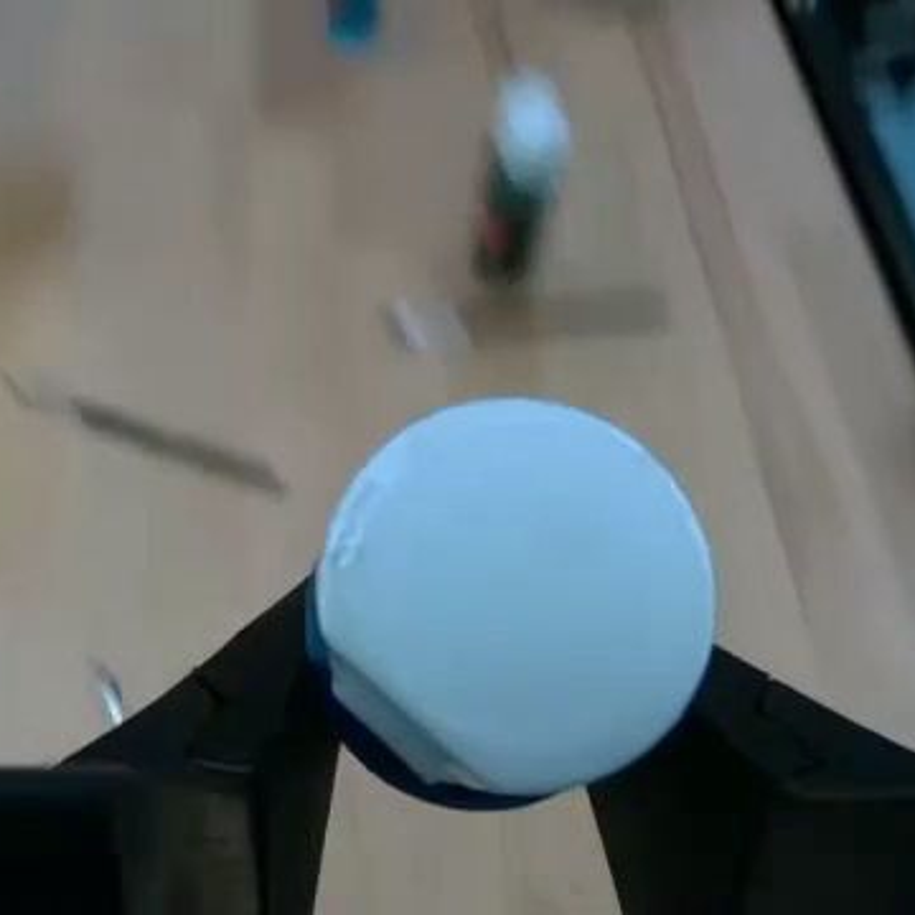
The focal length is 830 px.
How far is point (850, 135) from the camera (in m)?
0.470
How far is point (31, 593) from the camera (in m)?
0.353
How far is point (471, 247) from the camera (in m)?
0.435
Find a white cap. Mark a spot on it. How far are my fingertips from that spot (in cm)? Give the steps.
Where the fingertips would meet: at (450, 609), depth ~ 11.0 cm
White cap: at (514, 585), depth ~ 5.3 cm
Ahead = object depth - fingertip depth = 5.3 - 11.0 = -5.7 cm
Right of the fingertips ~ -0.1 cm
Down from the fingertips ~ -1.1 cm
Distance = sqrt(ahead**2 + right**2 + down**2) = sqrt((-5.7)**2 + (-0.1)**2 + (-1.1)**2) = 5.8 cm
